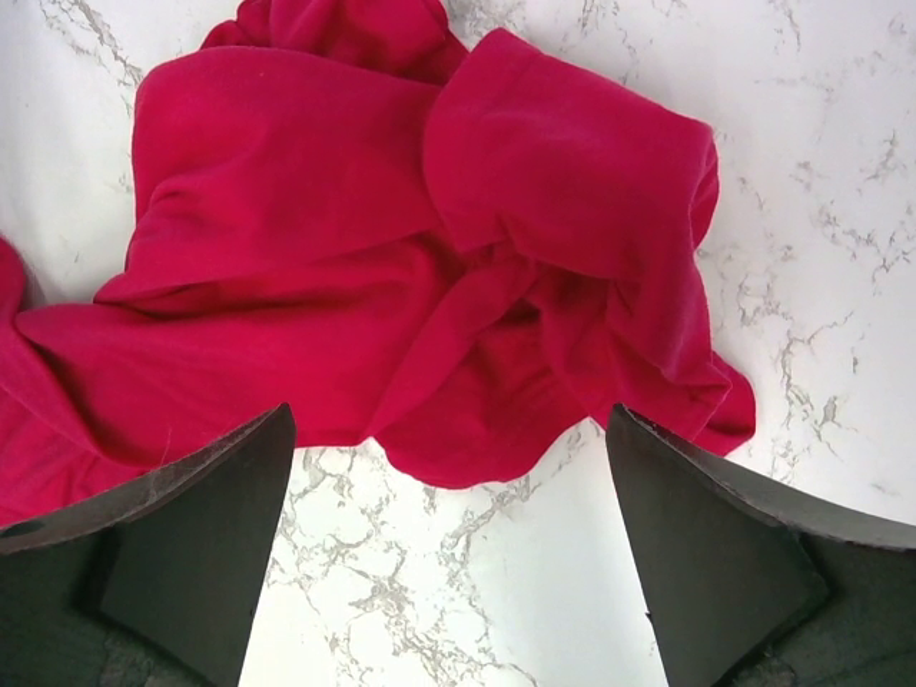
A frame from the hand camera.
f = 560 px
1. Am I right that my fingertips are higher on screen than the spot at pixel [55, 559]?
Yes
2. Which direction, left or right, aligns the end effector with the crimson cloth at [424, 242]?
Left
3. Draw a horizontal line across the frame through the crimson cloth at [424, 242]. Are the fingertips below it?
Yes
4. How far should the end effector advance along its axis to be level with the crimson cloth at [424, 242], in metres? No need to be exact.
0.10 metres
